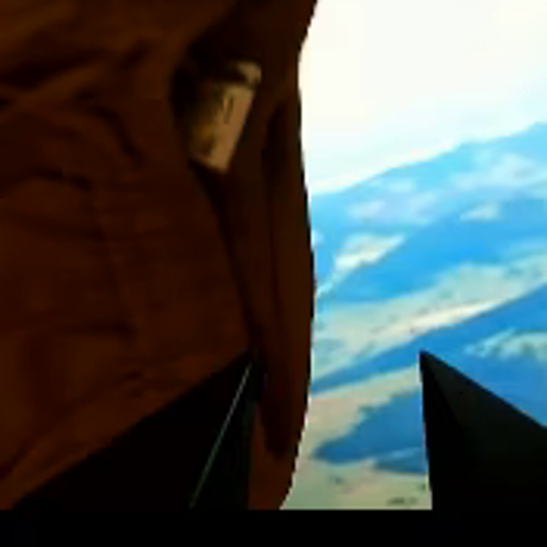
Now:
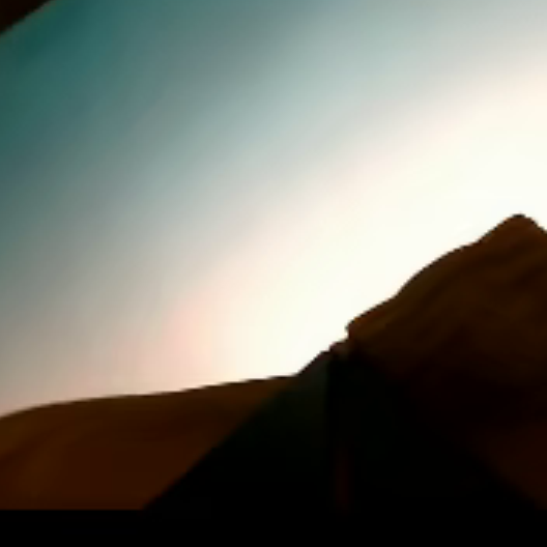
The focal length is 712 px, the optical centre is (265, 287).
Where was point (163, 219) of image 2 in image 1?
out of view
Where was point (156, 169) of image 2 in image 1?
out of view
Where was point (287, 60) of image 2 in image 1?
out of view
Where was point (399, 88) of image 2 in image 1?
out of view
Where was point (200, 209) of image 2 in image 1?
out of view
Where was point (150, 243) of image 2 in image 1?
out of view
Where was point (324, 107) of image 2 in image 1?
out of view
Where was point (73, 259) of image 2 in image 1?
out of view
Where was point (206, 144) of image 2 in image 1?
out of view
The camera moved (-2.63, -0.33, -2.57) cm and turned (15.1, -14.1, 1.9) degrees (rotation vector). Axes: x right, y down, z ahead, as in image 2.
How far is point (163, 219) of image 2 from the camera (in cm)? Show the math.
Same point in image 1: out of view, so can't triangulate
Depth ~ 49.4 cm
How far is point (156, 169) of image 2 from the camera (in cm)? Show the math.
Same point in image 1: out of view, so can't triangulate
Depth ~ 50.7 cm
